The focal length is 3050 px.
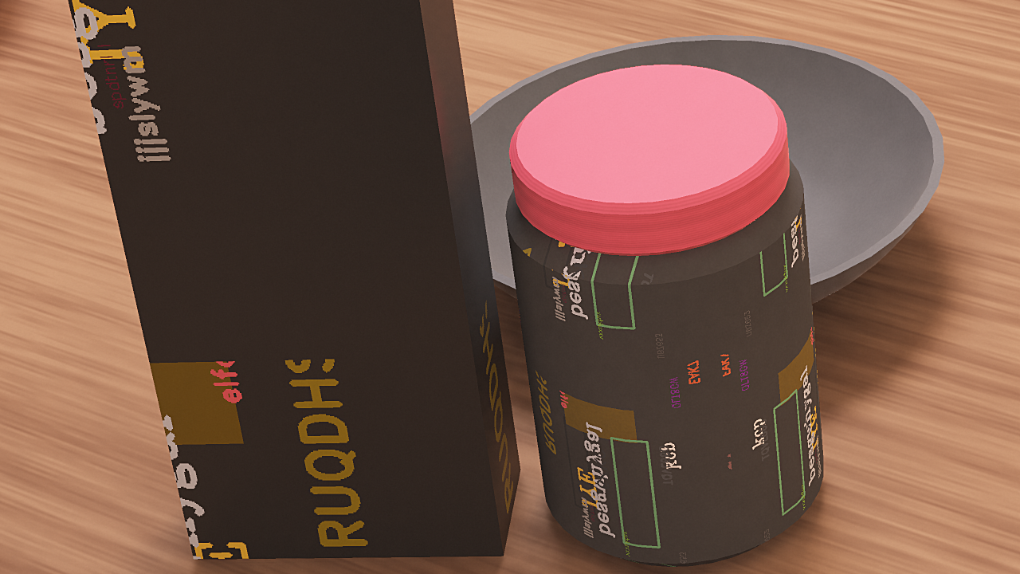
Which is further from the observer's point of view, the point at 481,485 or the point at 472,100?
the point at 472,100

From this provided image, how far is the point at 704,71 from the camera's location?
765mm

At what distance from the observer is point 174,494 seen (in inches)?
32.75

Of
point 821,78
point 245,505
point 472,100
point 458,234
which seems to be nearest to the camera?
point 458,234

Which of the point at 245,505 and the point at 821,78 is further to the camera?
the point at 821,78

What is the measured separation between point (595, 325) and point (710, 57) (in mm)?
221

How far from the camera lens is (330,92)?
718 millimetres

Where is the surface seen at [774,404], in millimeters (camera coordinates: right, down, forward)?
(66, 29, 757)

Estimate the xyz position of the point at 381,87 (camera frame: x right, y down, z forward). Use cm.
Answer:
(-3.0, -4.7, 71.5)

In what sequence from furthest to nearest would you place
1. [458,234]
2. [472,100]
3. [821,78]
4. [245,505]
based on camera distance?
[472,100] > [821,78] > [245,505] > [458,234]

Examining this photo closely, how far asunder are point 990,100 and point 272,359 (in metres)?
0.29

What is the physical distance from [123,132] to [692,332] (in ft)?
0.48

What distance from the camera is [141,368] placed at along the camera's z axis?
88.4 cm

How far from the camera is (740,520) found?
76.8cm

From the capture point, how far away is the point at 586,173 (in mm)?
732

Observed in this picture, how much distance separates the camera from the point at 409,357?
759 millimetres

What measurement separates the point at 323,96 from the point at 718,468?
0.450ft

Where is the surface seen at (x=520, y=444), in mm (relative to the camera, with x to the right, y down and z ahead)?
(3, 43, 832)

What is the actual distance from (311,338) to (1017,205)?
9.73 inches

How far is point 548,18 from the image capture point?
1.03 m

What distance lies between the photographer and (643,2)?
1.03 m

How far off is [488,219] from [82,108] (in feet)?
0.60

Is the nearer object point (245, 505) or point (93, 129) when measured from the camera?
point (245, 505)
